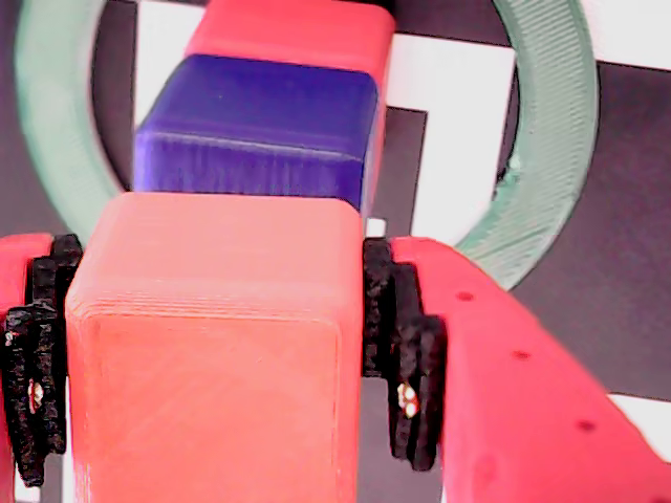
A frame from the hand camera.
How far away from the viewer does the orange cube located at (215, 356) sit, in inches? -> Roughly 4.0 inches.
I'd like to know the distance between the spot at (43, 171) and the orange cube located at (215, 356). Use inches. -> Roughly 5.8 inches.
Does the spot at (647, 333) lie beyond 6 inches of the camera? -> Yep.
